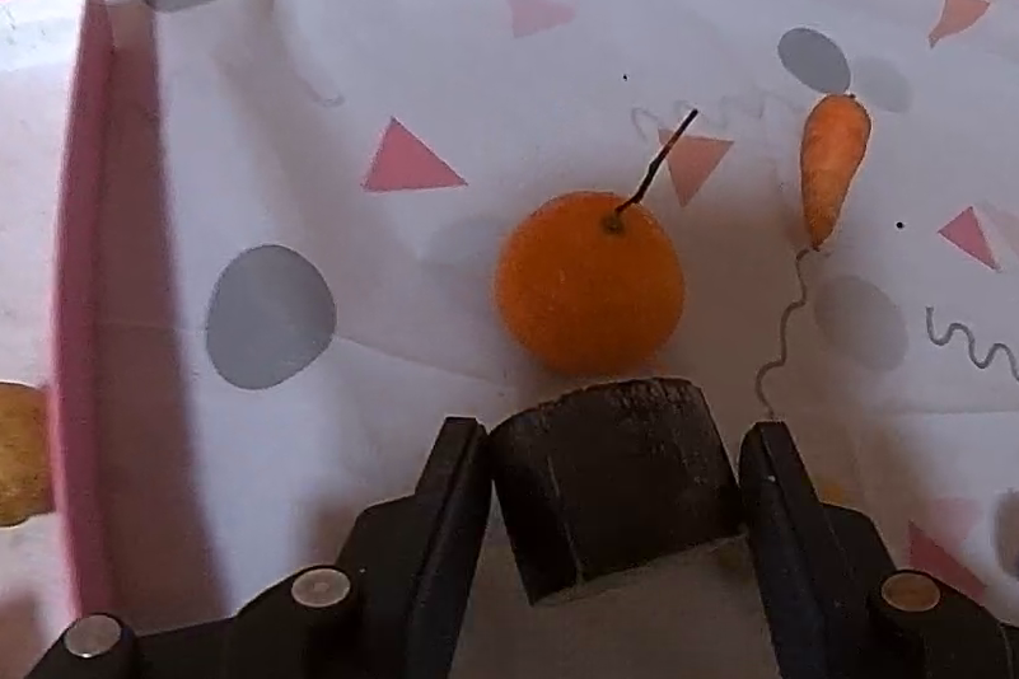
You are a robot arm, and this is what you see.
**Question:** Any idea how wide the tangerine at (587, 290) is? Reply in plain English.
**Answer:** Edge to edge, the tangerine at (587, 290) spans 4 cm.

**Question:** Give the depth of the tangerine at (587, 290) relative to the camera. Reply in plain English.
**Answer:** The distance from the camera to the tangerine at (587, 290) is 16 cm.

